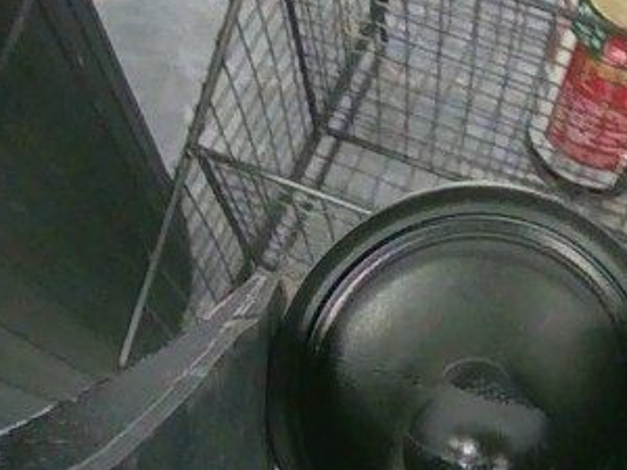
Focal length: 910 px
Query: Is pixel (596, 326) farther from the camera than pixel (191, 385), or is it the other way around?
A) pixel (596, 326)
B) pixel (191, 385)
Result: A
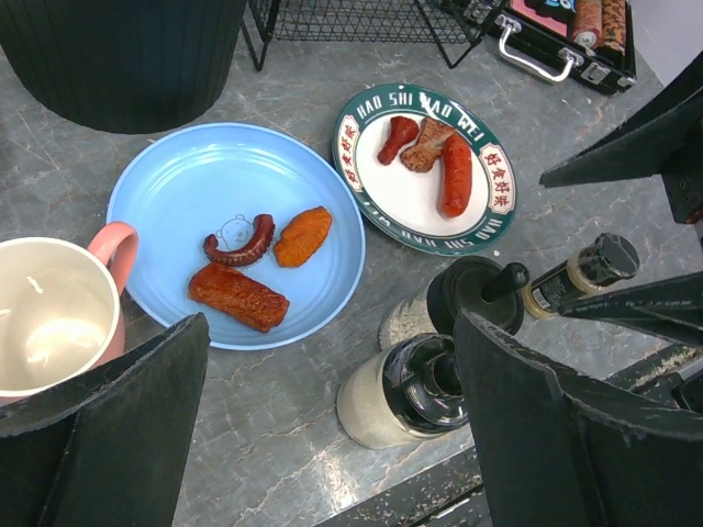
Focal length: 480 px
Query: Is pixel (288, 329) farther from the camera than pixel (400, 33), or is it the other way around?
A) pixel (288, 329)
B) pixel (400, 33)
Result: B
